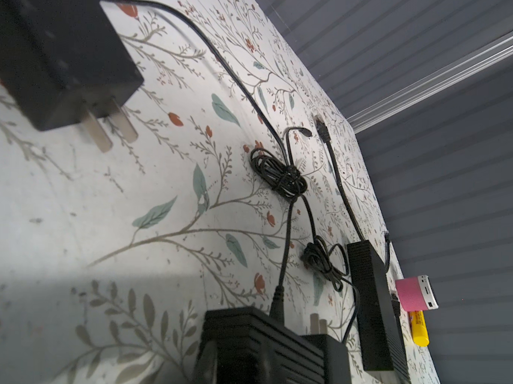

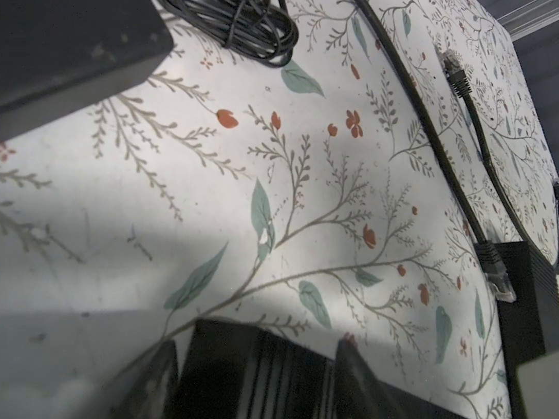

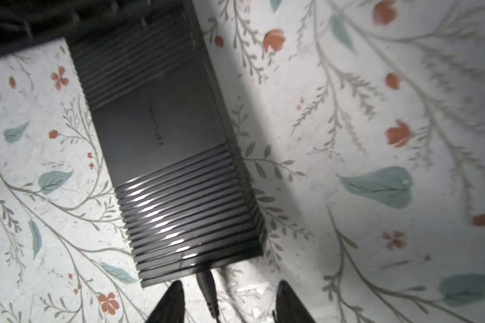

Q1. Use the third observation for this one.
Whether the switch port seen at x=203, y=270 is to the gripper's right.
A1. nope

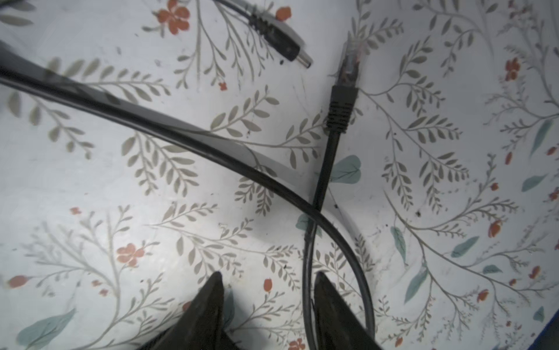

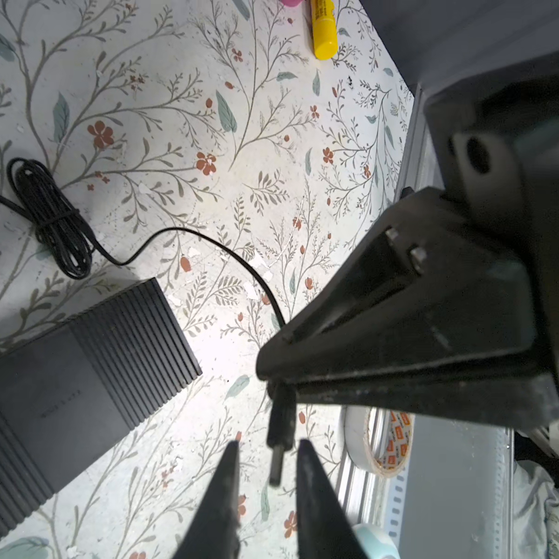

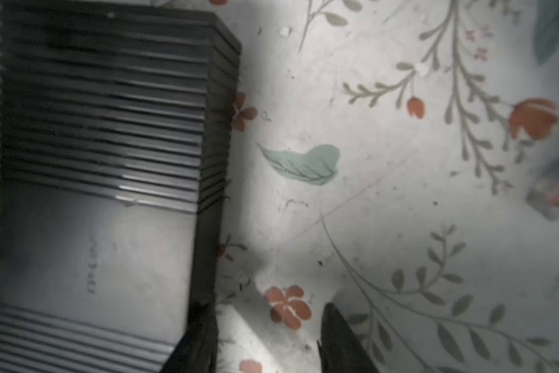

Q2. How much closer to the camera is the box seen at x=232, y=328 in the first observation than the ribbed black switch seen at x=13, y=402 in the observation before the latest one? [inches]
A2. 1.6 inches

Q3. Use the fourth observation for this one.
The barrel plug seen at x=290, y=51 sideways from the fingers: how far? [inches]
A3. 0.5 inches to the right

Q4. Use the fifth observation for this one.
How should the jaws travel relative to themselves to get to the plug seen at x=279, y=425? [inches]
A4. 0.2 inches to the right; 0.5 inches up; 0.1 inches forward

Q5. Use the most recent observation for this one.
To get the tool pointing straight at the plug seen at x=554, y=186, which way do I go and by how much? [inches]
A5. 3.2 inches to the right; 1.9 inches up

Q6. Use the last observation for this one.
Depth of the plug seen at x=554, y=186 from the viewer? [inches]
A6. 3.0 inches

